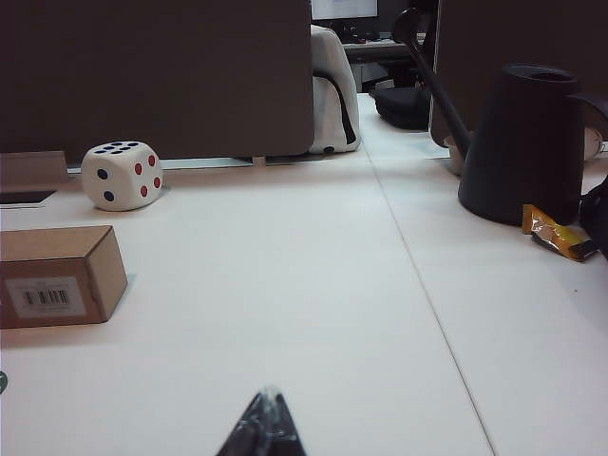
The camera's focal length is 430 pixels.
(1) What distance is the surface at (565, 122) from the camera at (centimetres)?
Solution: 47.9 centimetres
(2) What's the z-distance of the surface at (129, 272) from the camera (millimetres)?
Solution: 465 millimetres
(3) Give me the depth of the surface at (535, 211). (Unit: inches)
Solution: 19.7 inches
